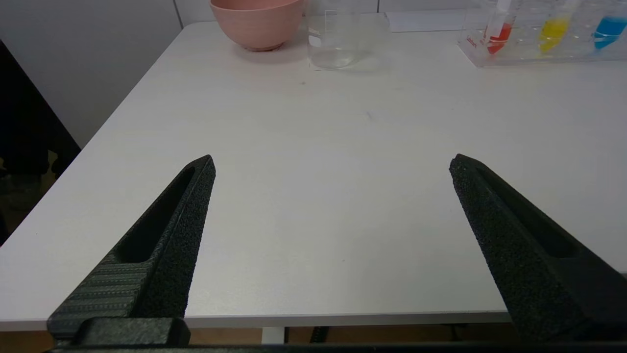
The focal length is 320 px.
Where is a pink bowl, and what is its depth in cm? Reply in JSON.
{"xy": [256, 20], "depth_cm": 45.0}
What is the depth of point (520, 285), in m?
0.081
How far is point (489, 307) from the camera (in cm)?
20.7
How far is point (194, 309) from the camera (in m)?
0.218
